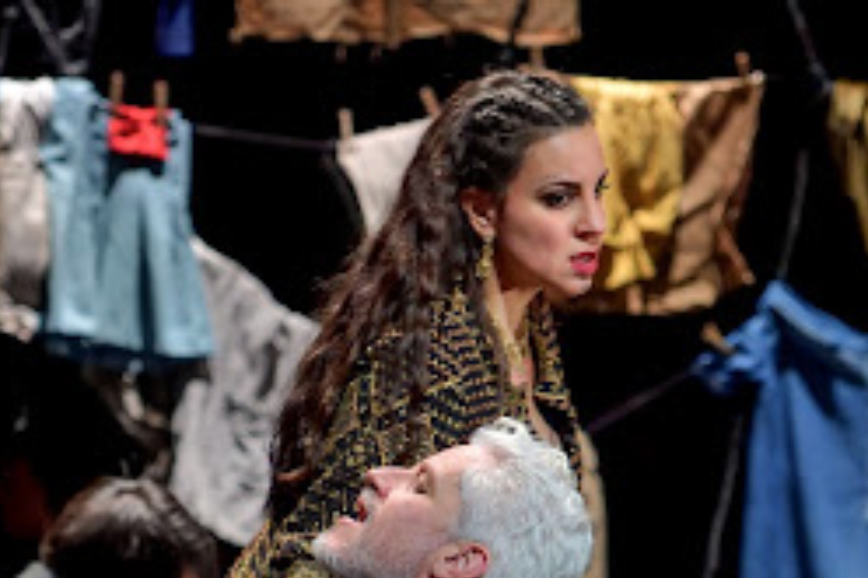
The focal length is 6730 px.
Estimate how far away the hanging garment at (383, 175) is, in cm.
1334.4
